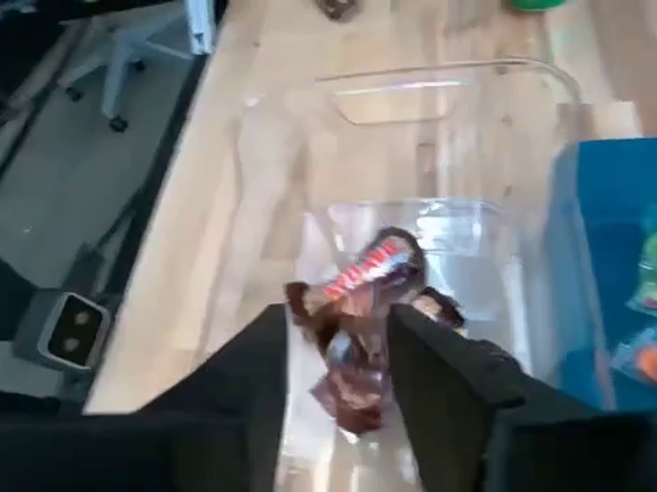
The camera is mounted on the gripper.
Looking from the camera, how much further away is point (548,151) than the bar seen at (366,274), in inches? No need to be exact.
2 inches
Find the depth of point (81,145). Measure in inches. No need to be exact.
69 inches
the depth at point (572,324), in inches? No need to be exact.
8 inches
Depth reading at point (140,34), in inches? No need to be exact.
72 inches
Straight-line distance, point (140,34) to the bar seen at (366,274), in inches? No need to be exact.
78 inches
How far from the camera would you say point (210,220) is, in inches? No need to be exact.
14 inches
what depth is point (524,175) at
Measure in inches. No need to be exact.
12 inches
